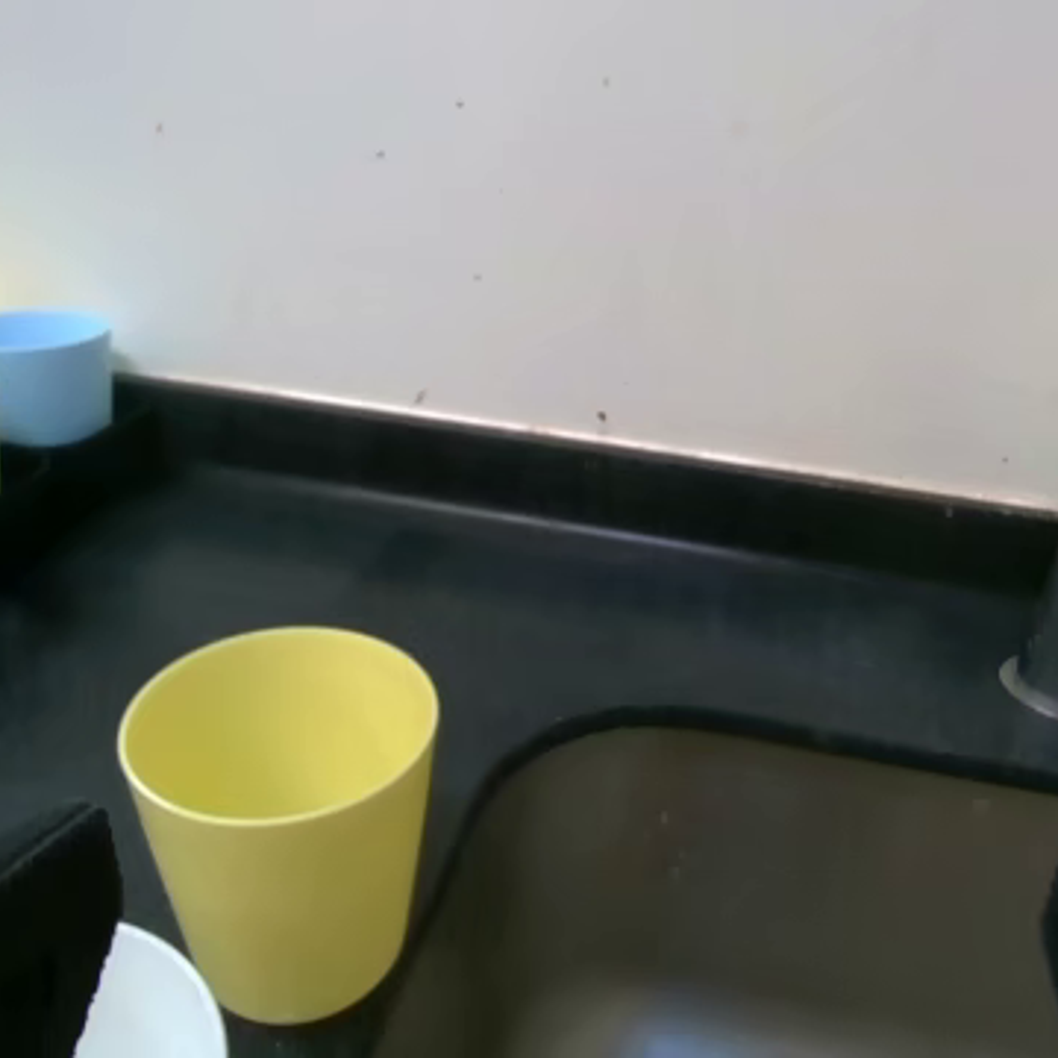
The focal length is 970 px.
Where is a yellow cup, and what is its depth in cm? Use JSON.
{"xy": [280, 730], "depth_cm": 27.0}
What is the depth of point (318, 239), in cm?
48.9
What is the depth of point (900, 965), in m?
0.37
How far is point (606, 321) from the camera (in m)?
0.48
